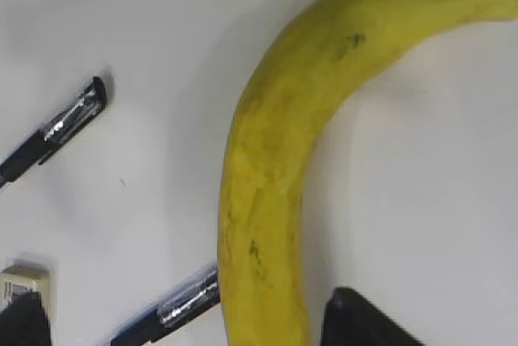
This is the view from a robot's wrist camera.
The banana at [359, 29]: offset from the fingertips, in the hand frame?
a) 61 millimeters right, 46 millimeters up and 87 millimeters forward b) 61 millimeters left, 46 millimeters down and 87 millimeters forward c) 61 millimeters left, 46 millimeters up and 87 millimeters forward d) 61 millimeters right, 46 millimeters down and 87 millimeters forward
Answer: a
